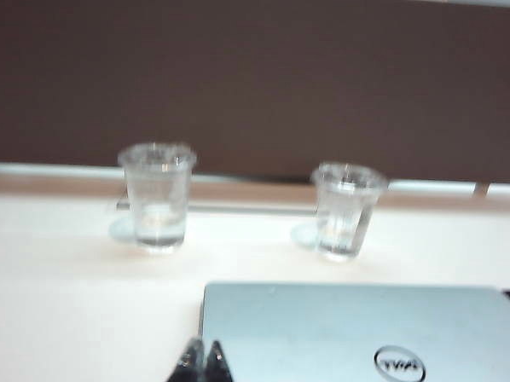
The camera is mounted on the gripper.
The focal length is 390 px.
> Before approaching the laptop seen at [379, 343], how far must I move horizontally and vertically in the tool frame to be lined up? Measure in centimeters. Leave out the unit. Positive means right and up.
12.7, -19.7
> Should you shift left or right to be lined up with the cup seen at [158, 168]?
left
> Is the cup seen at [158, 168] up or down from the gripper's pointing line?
down
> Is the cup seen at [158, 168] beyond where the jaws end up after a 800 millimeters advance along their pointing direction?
No.
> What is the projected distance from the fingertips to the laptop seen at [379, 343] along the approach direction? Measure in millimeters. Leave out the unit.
174
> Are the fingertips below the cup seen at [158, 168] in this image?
Yes.
